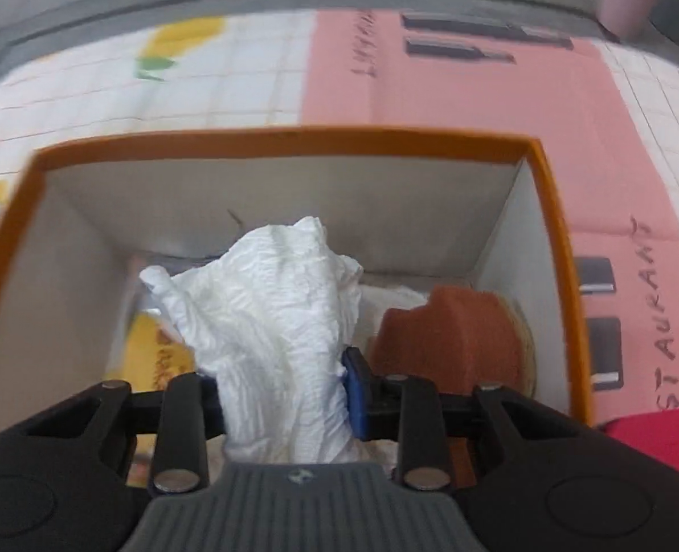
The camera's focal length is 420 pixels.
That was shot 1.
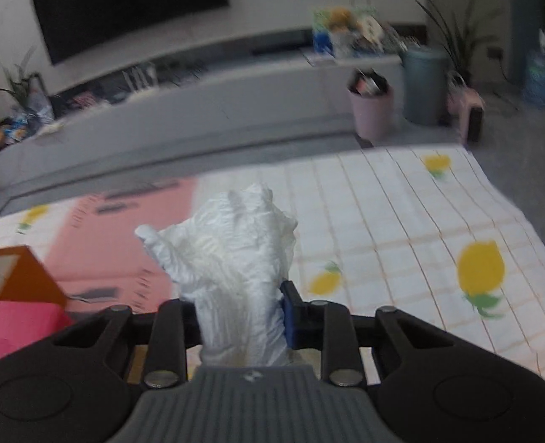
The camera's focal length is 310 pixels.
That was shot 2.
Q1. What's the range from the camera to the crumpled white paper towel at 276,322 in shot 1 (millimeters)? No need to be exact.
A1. 129 mm.

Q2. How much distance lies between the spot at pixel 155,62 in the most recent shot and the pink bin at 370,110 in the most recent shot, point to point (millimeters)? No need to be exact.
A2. 1237 mm.

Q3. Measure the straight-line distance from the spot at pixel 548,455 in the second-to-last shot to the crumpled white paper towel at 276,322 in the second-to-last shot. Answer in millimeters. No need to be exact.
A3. 93 mm.

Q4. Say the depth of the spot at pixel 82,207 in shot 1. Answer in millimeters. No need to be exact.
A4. 164 mm.

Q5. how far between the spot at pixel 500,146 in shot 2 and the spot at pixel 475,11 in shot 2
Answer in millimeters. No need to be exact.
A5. 1000 mm.

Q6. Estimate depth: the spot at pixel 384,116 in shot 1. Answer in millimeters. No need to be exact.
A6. 264 mm.

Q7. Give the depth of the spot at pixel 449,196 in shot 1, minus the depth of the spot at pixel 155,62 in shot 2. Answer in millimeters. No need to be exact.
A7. -1419 mm.

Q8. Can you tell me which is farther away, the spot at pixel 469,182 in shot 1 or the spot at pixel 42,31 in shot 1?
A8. The spot at pixel 42,31 in shot 1.

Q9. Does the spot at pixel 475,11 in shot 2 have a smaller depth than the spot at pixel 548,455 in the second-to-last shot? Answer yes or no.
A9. No.

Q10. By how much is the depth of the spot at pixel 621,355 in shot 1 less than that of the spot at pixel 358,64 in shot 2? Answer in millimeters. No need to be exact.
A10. 1238 mm.

